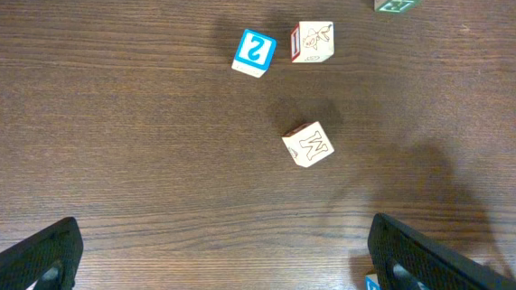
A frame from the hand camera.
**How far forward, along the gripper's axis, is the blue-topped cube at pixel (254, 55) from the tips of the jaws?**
18.4 cm

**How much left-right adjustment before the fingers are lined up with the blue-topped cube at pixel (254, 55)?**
2.4 cm to the right

